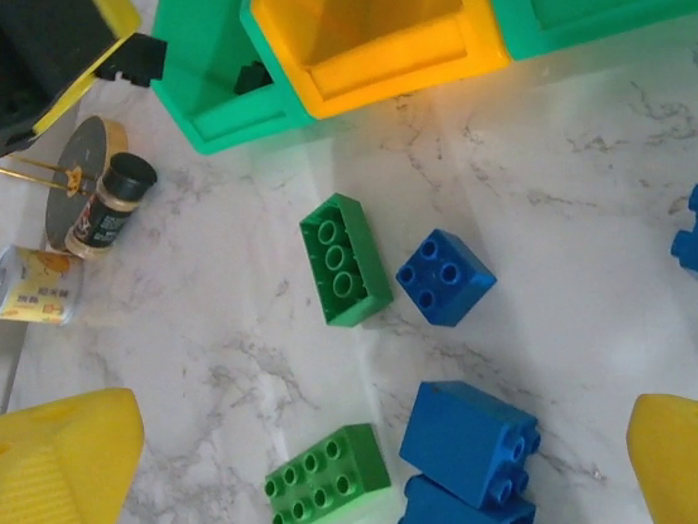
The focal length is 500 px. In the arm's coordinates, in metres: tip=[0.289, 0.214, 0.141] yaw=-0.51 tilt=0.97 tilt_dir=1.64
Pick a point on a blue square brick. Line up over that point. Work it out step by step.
Blue square brick: at (446, 277)
Where the gripper would land: (598, 408)
Offset right in the picture ≈ -0.049 m
Offset up in the picture ≈ 0.053 m
Picture right, in the arm's axes = (cos(yaw), sin(yaw)) = (cos(-0.51), sin(-0.51)) = (0.873, -0.488)
Picture up, in the arm's axes = (-sin(yaw), cos(yaw)) = (0.488, 0.873)
Move = offset right × picture right + offset up × picture up = -0.049 × (0.873, -0.488) + 0.053 × (0.488, 0.873) = (-0.017, 0.070) m
New position = tip + move = (0.289, 0.214) + (-0.017, 0.070) = (0.272, 0.284) m
Length of the move = √((-0.017)² + 0.070²) = 0.072 m
Lined up before moving (within 0.02 m)? 0.072 ≥ 0.02, so no
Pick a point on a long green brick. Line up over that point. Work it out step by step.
Long green brick: at (345, 258)
Where the gripper would land: (598, 408)
Offset right in the picture ≈ -0.109 m
Offset up in the picture ≈ 0.071 m
Picture right, in the arm's axes = (cos(yaw), sin(yaw)) = (cos(-0.51), sin(-0.51)) = (0.873, -0.488)
Picture up, in the arm's axes = (-sin(yaw), cos(yaw)) = (0.488, 0.873)
Move = offset right × picture right + offset up × picture up = -0.109 × (0.873, -0.488) + 0.071 × (0.488, 0.873) = (-0.061, 0.115) m
New position = tip + move = (0.289, 0.214) + (-0.061, 0.115) = (0.228, 0.329) m
Length of the move = √((-0.061)² + 0.115²) = 0.130 m
Lined up before moving (within 0.02 m)? 0.130 ≥ 0.02, so no
